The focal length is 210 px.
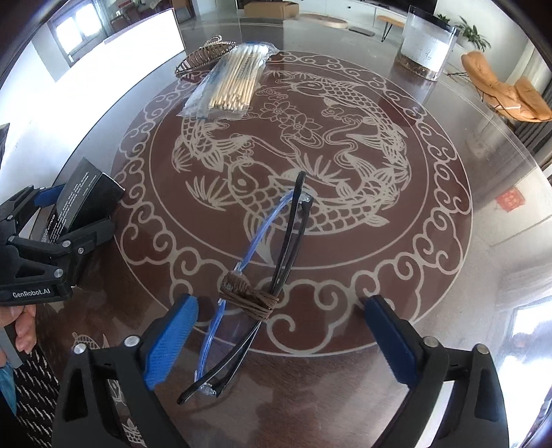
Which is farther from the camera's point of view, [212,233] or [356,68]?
[356,68]

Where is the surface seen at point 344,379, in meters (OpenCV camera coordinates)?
(0.038, 0.085, 0.101)

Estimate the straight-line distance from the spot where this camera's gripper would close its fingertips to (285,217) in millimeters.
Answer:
49

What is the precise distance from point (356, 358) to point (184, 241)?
0.428ft

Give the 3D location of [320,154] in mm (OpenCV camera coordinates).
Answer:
(31, -61, 148)

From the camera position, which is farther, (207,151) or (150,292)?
(207,151)

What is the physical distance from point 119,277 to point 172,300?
0.174 feet

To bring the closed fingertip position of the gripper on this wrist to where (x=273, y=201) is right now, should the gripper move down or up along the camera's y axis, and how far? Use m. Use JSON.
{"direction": "up", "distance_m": 0.059}

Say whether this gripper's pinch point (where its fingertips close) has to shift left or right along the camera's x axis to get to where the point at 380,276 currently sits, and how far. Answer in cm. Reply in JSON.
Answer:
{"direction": "right", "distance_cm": 6.1}

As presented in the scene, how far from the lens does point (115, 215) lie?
140 millimetres

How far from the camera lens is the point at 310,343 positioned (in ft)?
0.358

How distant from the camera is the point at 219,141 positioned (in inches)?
6.15

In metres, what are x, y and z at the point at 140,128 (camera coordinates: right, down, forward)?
(-0.151, -0.118, 0.173)

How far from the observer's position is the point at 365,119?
0.530 feet

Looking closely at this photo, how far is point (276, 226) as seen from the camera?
0.431ft

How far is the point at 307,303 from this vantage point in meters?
0.116

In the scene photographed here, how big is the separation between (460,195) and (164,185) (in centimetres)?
25.2

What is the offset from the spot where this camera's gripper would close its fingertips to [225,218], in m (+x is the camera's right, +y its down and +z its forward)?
(-0.036, -0.048, 0.005)

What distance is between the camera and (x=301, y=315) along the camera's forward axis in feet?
0.375

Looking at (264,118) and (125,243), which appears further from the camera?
(264,118)

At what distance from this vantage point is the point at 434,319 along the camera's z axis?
0.107 metres

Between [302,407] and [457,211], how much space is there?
18.8 cm

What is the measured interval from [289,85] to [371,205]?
6.01 inches

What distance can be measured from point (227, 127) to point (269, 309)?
148 millimetres

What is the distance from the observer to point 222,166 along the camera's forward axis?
148 millimetres

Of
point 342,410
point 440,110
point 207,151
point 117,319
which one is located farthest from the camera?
point 440,110

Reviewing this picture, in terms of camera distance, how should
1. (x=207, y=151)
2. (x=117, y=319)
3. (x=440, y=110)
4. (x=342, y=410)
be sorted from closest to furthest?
(x=342, y=410) → (x=117, y=319) → (x=207, y=151) → (x=440, y=110)
